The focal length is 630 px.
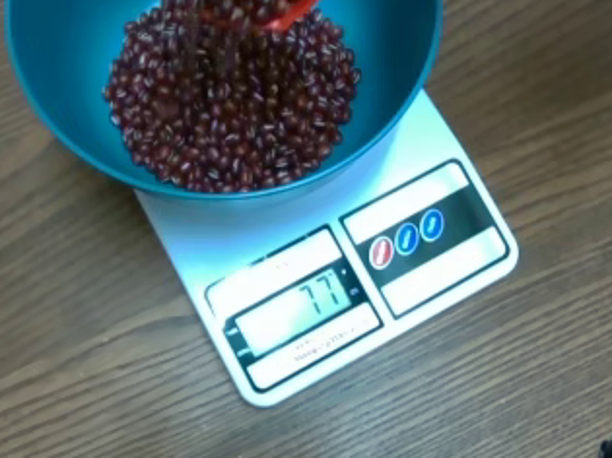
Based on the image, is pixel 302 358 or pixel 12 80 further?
pixel 12 80

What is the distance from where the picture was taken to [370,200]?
0.31 m

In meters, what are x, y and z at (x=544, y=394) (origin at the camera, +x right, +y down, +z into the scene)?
(0.116, 0.081, 0.306)

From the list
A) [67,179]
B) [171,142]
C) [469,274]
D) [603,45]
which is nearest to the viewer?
[171,142]

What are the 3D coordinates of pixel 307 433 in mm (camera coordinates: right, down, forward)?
(1, 98, 296)

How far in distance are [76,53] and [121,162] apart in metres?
0.05

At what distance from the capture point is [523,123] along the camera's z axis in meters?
0.35

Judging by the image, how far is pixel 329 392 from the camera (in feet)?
0.99

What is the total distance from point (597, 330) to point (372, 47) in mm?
179

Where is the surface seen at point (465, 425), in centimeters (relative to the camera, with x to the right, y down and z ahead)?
(7.6, 9.5, 30.0)

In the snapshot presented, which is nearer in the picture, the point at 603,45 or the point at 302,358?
the point at 302,358

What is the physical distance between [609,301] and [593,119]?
0.10 meters

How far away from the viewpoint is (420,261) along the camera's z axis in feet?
1.00

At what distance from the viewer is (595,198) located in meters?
0.34

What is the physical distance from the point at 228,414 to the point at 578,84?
0.26 m

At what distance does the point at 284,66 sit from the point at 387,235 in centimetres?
9.4

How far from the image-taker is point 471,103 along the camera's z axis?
0.35m

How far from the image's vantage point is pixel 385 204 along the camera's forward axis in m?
0.31

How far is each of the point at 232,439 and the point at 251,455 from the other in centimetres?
1.2

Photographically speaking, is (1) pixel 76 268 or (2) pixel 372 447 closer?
(2) pixel 372 447

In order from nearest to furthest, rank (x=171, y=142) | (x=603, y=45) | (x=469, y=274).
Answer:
(x=171, y=142), (x=469, y=274), (x=603, y=45)

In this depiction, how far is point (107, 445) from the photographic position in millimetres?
291

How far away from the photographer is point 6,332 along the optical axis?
12.00 inches
